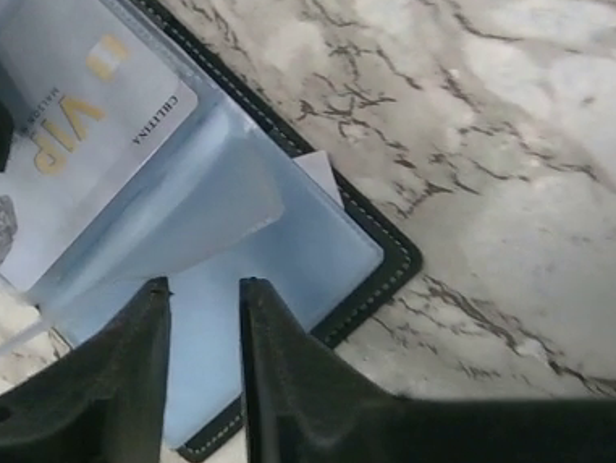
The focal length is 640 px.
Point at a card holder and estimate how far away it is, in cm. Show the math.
Pixel: (204, 204)
Edges: (23, 292), (230, 71)
Size in pixels = sqrt((230 - 23)**2 + (292 - 71)**2) = 303 px
Real size ~ 9.5 cm
Distance = focal length * real size / size in pixels = 640 * 9.5 / 303 = 20.1 cm
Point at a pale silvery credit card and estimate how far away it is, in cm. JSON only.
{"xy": [92, 101], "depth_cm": 17.8}
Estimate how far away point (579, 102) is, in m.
0.163
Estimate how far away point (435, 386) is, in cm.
18.8
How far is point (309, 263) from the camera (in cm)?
18.4
